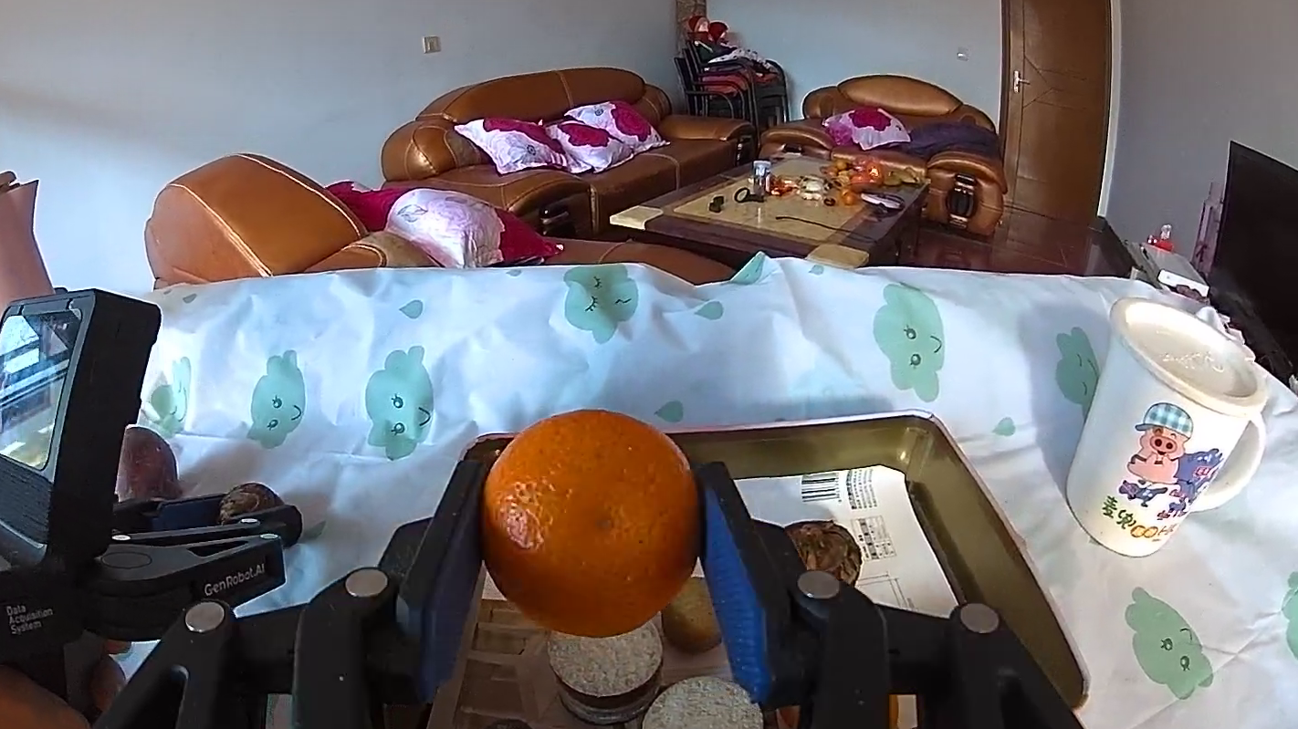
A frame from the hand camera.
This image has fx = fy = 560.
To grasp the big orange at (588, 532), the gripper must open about 0.040 m.
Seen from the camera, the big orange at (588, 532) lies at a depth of 0.094 m.
